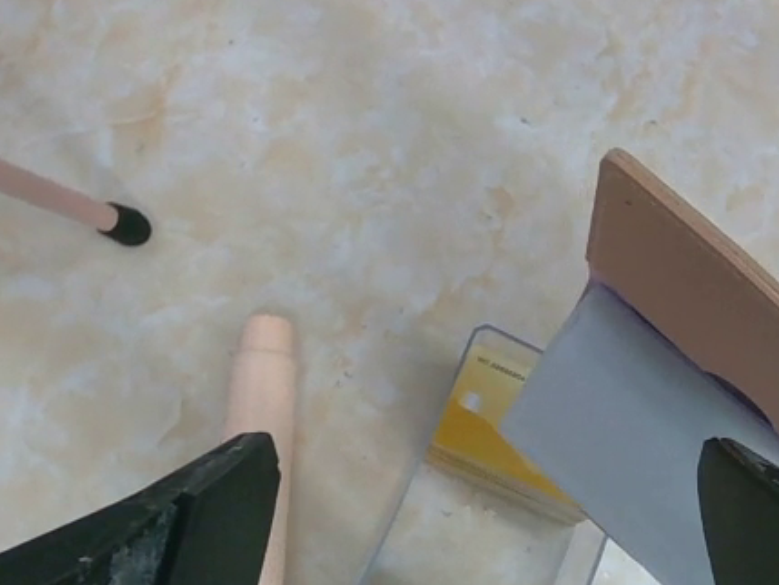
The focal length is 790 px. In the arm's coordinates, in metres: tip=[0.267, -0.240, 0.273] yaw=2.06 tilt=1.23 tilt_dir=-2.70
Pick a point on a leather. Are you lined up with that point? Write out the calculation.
Leather: pixel (663, 257)
Going straight down, the gripper lands at: (405, 578)
Offset right in the image: about 0.034 m
Offset up in the image: about 0.038 m
Image right, in the arm's axes = (cos(yaw), sin(yaw)) = (cos(2.06), sin(2.06)) = (-0.470, 0.883)
Image up, in the arm's axes = (-sin(yaw), cos(yaw)) = (-0.883, -0.470)
Move = offset right * image right + offset up * image up = 0.034 * (-0.470, 0.883) + 0.038 * (-0.883, -0.470) = (-0.050, 0.012) m
Target = tip + move = (0.267, -0.240) + (-0.050, 0.012) = (0.217, -0.228) m
Length of the move = sqrt((-0.050)^2 + 0.012^2) = 0.051 m
Lined up (within 0.02 m)? 0.051 >= 0.02, so no
